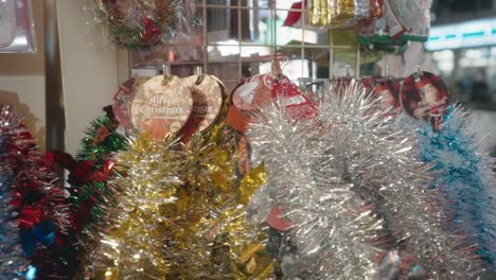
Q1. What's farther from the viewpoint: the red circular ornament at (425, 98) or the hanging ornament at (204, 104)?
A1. the red circular ornament

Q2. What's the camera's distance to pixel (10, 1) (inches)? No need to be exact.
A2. roughly 32 in

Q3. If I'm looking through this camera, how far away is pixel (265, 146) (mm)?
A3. roughly 718 mm

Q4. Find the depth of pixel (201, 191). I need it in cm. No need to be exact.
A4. roughly 80 cm

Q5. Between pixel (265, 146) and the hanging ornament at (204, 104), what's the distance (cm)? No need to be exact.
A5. roughly 15 cm

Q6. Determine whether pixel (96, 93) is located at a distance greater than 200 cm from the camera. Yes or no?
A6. no

